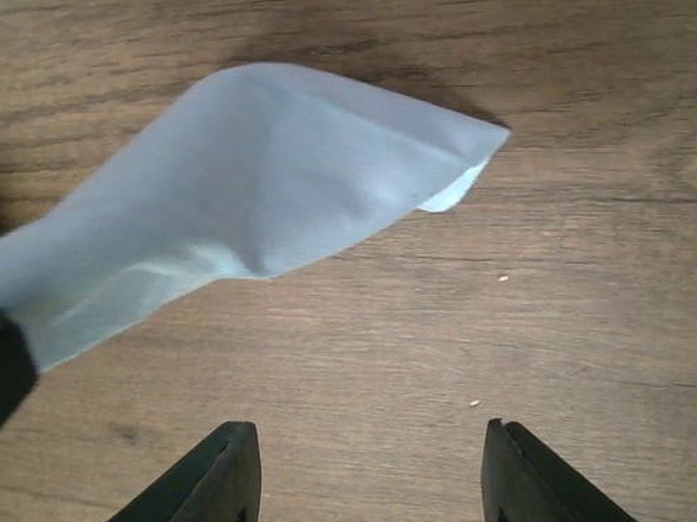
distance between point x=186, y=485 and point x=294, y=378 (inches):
5.8
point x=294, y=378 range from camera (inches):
8.5
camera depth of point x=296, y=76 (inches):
6.7
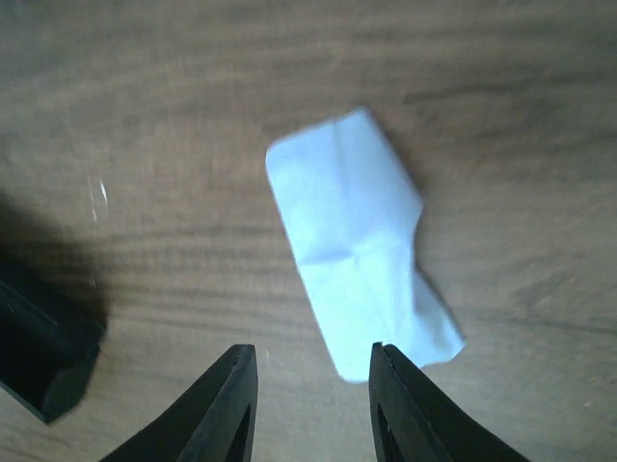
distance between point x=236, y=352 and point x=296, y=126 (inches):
5.2
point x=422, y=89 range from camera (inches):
6.6
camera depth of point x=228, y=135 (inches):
8.0
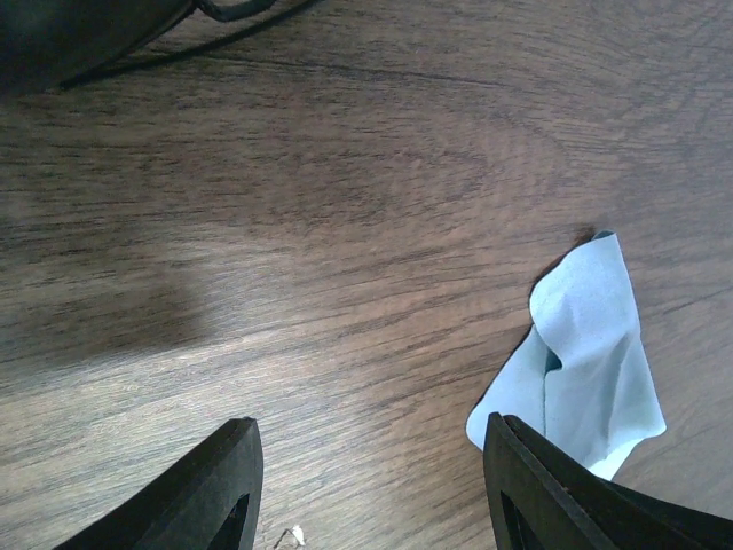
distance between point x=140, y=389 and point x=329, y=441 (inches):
2.3
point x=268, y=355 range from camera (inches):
4.7
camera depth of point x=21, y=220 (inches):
3.4
